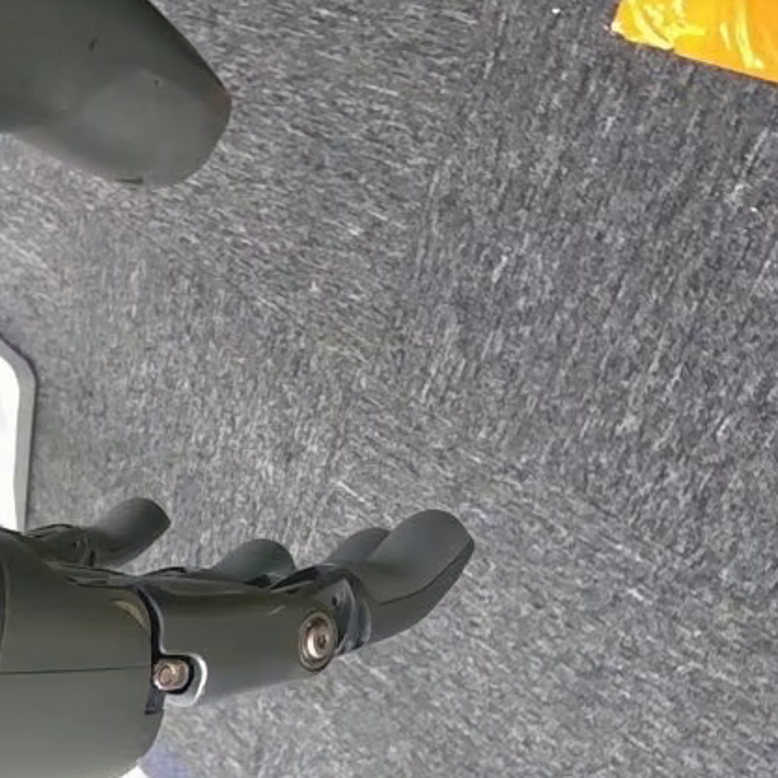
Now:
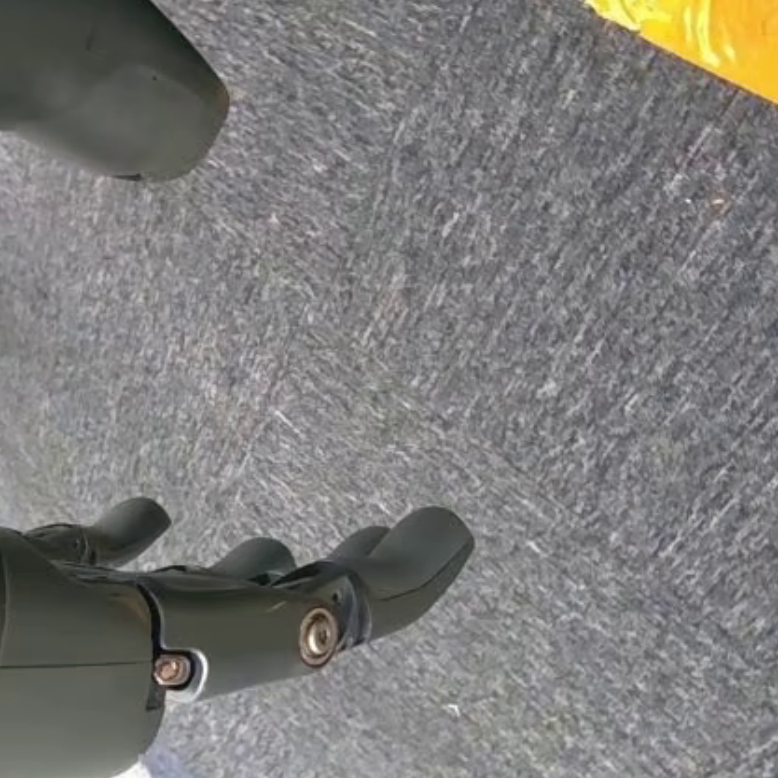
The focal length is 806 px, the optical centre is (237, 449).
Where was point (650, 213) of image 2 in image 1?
[714, 228]
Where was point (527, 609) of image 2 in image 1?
[637, 663]
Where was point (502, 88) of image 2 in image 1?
[536, 126]
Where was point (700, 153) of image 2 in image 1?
[759, 160]
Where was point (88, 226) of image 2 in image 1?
[127, 320]
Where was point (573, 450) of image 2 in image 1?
[665, 485]
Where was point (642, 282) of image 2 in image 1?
[716, 300]
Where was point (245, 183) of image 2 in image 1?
[281, 257]
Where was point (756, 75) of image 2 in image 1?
out of view
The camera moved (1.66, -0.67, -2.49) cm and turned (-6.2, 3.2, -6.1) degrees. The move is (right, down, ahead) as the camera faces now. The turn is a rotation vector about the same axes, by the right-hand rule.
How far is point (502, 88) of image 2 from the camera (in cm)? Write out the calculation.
Same point in image 1: (536, 126)
Lens distortion: small
With the camera's turn undone = (536, 126) rotated by (6.2, -3.2, 6.1) degrees = (537, 61)
Disparity in x = 537 − 502 = 35 px
Pixels from centre = 537 − 237 = 300 px
Depth = (focal length × move right − pixels from centre × move ahead) ÷ disparity = (806 × 1.66 − 300 × (-2.49)) ÷ 35 = (1337.96 − (-747)) ÷ 35 = 2084.96 ÷ 35 = 59.6 cm
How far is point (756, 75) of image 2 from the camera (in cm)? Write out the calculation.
Same point in image 1: out of view, so can't triangulate
Depth by eye ≈ 48.0 cm
